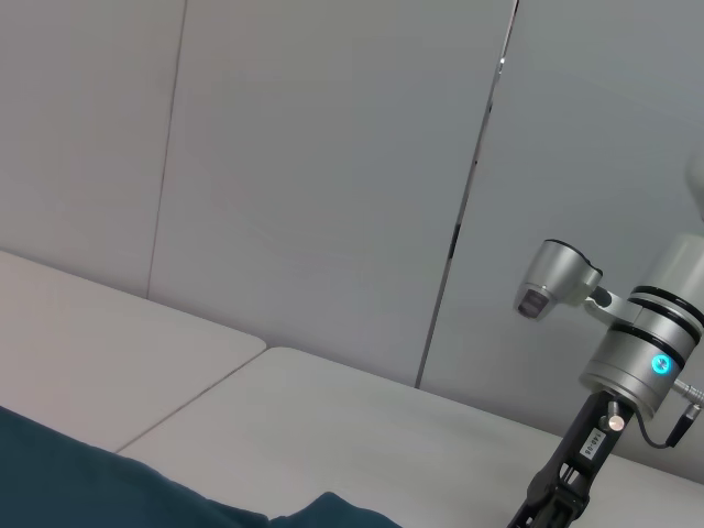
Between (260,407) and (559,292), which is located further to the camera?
(260,407)

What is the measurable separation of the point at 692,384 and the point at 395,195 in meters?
0.39

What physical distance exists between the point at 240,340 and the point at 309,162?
24.0 centimetres

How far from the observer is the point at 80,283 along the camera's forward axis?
3.010 ft

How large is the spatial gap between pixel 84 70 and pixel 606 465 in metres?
0.79

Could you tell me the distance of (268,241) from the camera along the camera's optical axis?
851 mm

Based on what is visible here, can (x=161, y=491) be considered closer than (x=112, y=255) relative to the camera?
Yes

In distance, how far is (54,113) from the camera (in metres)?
0.90

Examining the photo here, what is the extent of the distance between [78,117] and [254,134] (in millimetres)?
252

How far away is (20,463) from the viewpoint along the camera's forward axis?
0.52m

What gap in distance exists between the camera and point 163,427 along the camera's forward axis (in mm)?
613

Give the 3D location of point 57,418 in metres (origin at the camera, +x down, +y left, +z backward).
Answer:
(0.132, 0.251, -0.592)

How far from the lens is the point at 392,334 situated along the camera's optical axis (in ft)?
2.72

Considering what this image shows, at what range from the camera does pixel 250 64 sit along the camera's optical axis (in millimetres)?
813

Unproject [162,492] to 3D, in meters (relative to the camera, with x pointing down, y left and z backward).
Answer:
(0.165, 0.135, -0.498)

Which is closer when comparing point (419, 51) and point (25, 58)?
point (419, 51)

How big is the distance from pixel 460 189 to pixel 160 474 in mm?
447

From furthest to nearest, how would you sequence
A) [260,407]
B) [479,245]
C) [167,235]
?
1. [167,235]
2. [479,245]
3. [260,407]

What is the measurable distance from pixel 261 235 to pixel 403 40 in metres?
0.29

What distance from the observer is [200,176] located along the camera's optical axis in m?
0.86

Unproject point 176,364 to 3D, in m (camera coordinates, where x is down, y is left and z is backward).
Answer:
(0.106, 0.186, -0.742)

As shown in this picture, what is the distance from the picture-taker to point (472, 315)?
2.608 feet

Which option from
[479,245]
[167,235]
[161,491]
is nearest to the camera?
[161,491]
